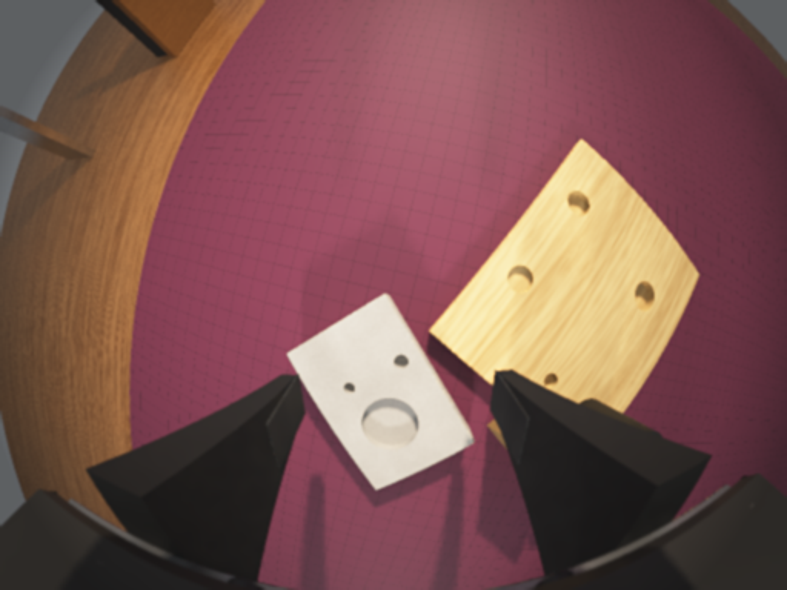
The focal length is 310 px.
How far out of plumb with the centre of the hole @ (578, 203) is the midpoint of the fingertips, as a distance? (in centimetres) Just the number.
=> 12
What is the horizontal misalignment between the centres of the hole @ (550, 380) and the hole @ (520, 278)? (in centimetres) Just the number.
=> 5
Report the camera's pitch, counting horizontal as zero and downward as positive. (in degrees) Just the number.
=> 85
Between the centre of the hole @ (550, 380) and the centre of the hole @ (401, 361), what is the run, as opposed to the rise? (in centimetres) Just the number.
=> 7
